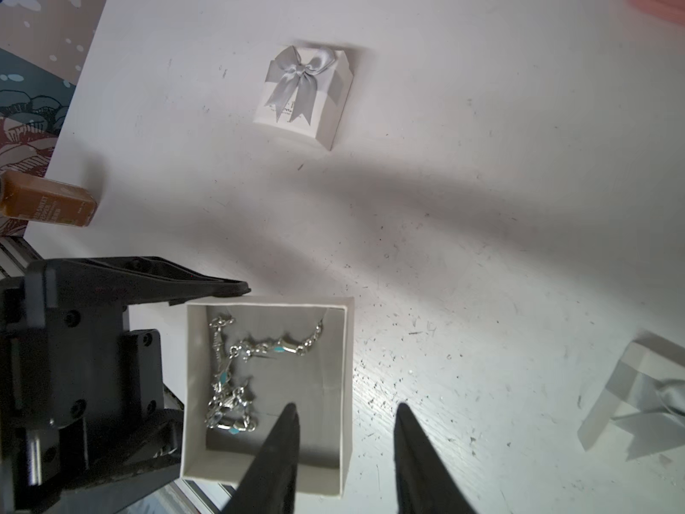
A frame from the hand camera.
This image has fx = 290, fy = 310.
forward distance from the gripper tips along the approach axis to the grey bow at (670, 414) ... 53 mm
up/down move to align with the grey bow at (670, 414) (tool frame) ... down 70 mm
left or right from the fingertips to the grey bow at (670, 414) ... right
